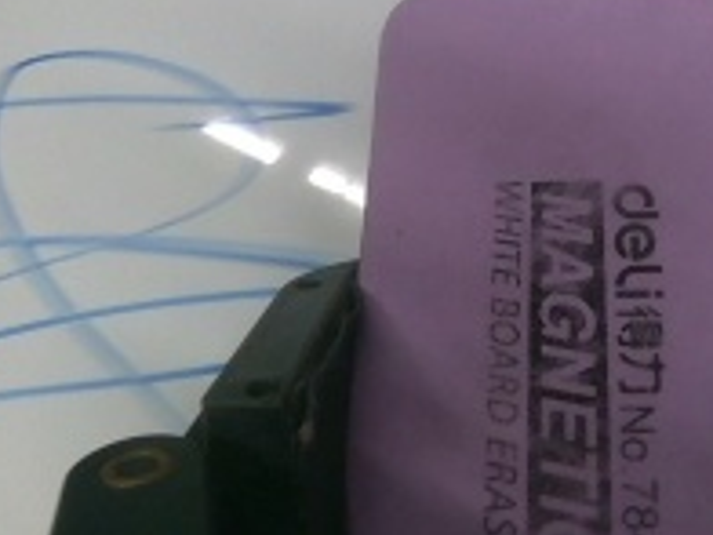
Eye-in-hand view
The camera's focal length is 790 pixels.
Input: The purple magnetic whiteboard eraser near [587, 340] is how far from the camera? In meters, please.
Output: 0.075 m
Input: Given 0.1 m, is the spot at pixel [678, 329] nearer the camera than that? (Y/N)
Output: Y
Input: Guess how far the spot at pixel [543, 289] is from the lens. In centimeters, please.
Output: 7.8 cm
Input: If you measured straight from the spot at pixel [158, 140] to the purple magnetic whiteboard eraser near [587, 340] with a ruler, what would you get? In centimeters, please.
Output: 9.1 cm
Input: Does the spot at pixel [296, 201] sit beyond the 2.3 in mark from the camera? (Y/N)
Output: Y
